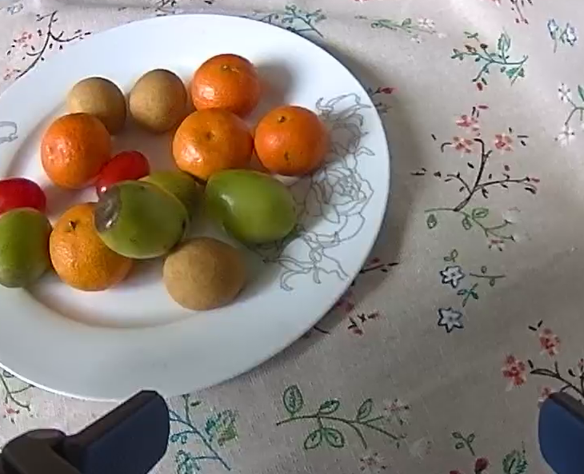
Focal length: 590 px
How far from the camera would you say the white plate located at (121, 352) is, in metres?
around 0.205 m
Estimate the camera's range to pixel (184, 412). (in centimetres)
around 20.2 cm
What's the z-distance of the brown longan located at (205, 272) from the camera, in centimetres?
around 20.8 cm
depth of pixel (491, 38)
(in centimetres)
around 29.7 cm
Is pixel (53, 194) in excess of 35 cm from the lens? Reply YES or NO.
NO
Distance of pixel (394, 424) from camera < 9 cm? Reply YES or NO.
NO
